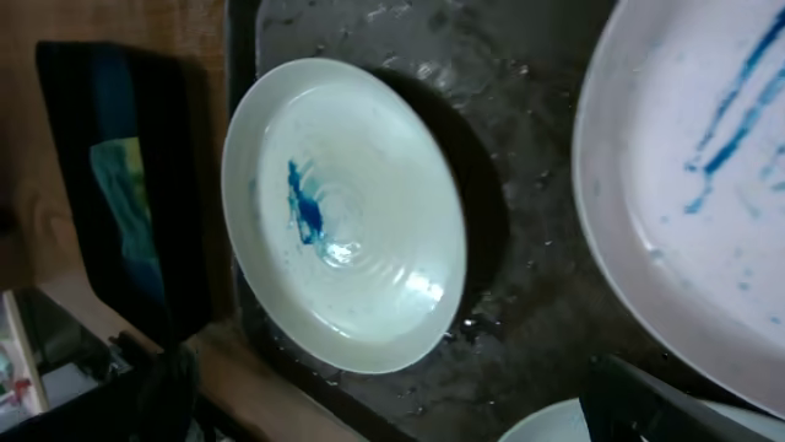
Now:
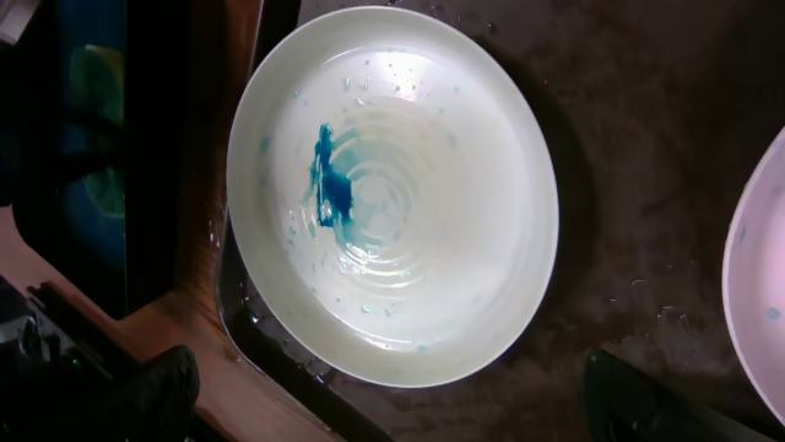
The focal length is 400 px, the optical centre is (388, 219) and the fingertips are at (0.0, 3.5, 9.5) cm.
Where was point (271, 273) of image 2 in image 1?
[276, 291]
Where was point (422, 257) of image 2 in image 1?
[382, 256]
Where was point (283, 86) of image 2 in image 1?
[255, 135]
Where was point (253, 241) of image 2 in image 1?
[256, 267]
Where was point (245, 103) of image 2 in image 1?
[228, 154]
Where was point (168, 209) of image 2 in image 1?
[193, 252]
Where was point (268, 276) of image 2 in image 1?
[272, 295]
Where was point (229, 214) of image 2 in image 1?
[233, 247]
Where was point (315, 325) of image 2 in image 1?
[315, 332]
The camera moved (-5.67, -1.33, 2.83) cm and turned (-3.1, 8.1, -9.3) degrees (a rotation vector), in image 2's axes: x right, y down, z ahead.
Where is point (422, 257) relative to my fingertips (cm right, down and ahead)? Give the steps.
Match in image 1: (382, 256)
Lens distortion: small
Without the rotation = (382, 256) rotated by (3.1, -8.1, 9.3) degrees = (321, 229)
Disparity in x = 321 - 422 = -101 px
Pixels from centre = 321 - 388 = -67 px
Depth = (focal length * move right - pixels from centre * move ahead) / disparity = (400 * (-5.67) - (-67) * 2.83) / (-101) = (-2268 - (-189.61)) / (-101) = -2078.39 / (-101) = 20.6 cm
Right of the camera = (x - centre x) * depth / focal length = (422 - 388) * 20.6 / 400 = 1.8 cm
Down from the camera = (y - centre y) * depth / focal length = (257 - 219) * 20.6 / 400 = 2.0 cm
Offset = (right, down, depth) - fingertips = (1.8, 2.0, 20.6) - (0.0, 3.5, 9.5) = (1.8, -1.5, 11.1) cm
Between the fingers? no
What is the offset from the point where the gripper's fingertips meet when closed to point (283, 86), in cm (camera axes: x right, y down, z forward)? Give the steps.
Match in image 1: (255, 135)
Lens distortion: small
Without the rotation = (255, 135) rotated by (3.1, -8.1, 9.3) degrees = (205, 80)
Disparity in x = 205 - 283 = -78 px
Pixels from centre = 205 - 388 = -183 px
Depth = (focal length * move right - pixels from centre * move ahead) / disparity = (400 * (-5.67) - (-183) * 2.83) / (-78) = (-2268 - (-517.89)) / (-78) = -1750.11 / (-78) = 22.4 cm
Right of the camera = (x - centre x) * depth / focal length = (283 - 388) * 22.4 / 400 = -5.9 cm
Down from the camera = (y - centre y) * depth / focal length = (86 - 219) * 22.4 / 400 = -7.4 cm
Offset = (right, down, depth) - fingertips = (-5.9, -7.4, 22.4) - (0.0, 3.5, 9.5) = (-5.9, -10.9, 12.9) cm
Between the fingers? no
